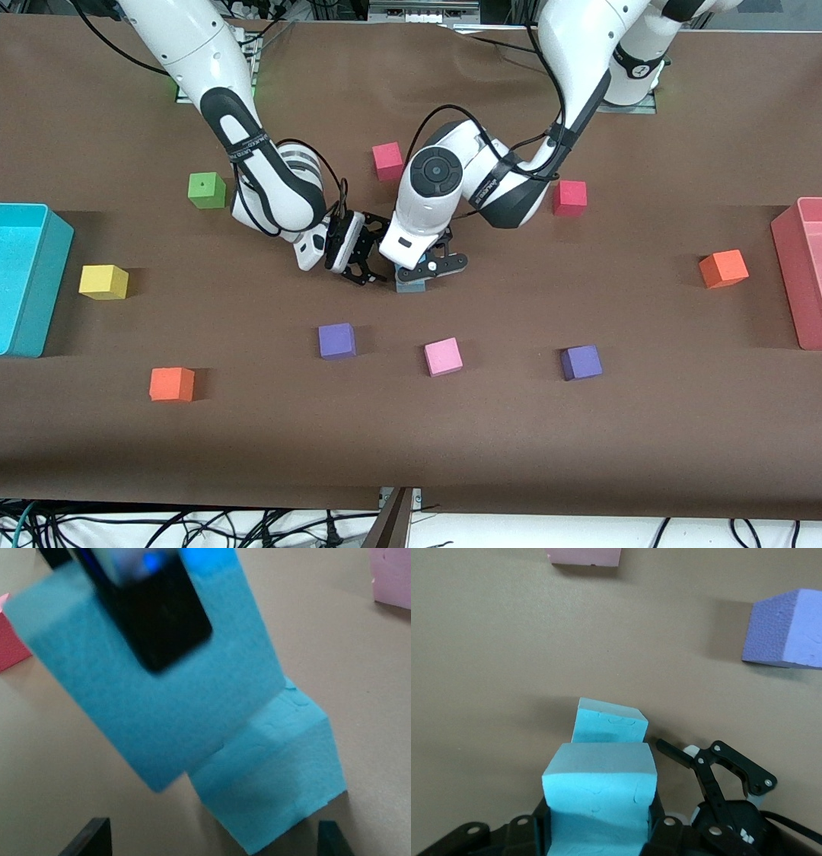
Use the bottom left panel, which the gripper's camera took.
Query: I need to line up with the table block at <269, 774>. How far sideways? (in centimeters) Answer in JSON. Positive means right.
Result: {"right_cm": 2.2}
Query: in gripper frame, up/down to the table block at <269, 774>? (in centimeters) Answer in JSON. Count up as positive.
Result: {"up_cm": 2.9}
